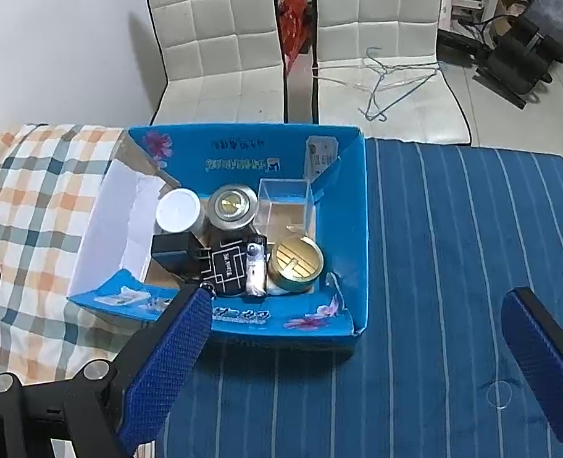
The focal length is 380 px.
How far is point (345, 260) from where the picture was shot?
413mm

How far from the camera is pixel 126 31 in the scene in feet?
3.625

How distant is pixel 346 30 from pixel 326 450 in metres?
1.082

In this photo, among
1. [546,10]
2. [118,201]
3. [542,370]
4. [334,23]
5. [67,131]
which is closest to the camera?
[542,370]

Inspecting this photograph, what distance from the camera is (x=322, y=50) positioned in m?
1.083

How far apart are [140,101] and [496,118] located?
152.1 centimetres

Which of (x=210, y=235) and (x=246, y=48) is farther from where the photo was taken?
(x=246, y=48)

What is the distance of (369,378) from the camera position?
1.370ft

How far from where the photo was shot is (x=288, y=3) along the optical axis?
160.6cm

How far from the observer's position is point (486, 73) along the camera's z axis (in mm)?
1519

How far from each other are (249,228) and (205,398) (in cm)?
22.4

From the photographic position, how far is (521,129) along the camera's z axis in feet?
4.655

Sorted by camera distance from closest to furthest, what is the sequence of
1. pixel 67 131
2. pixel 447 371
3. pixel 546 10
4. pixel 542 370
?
1. pixel 542 370
2. pixel 447 371
3. pixel 67 131
4. pixel 546 10

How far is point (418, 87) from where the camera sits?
1.023m

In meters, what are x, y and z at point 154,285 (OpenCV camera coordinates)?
(-0.176, 0.080, 0.501)

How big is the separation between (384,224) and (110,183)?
0.378 metres

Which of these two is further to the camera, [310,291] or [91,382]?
[310,291]

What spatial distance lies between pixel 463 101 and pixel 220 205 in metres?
1.487

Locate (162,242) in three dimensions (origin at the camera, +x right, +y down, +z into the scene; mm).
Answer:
(-151, 20, 467)

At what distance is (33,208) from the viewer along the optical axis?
59.7 cm

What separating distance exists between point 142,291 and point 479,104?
1.643m

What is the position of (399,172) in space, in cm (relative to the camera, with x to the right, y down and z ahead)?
(17.4, -8.3, 54.0)

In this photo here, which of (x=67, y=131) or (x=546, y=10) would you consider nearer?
(x=67, y=131)
